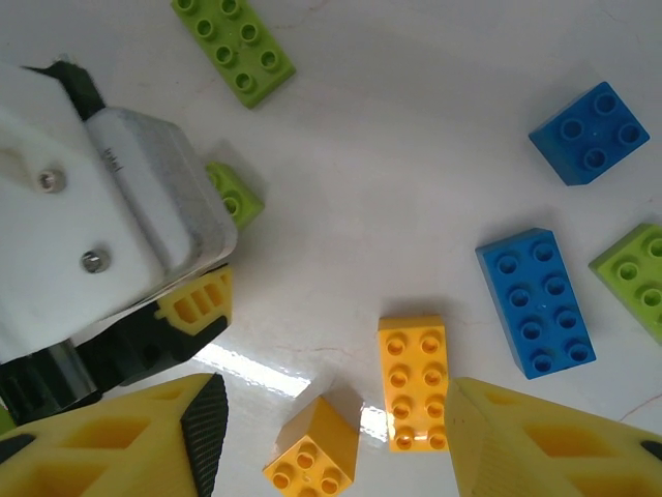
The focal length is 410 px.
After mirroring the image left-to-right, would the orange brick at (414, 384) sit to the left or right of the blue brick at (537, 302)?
right
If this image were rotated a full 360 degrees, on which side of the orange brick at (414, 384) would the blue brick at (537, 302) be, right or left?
right
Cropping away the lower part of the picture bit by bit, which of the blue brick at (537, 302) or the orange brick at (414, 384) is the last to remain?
the blue brick
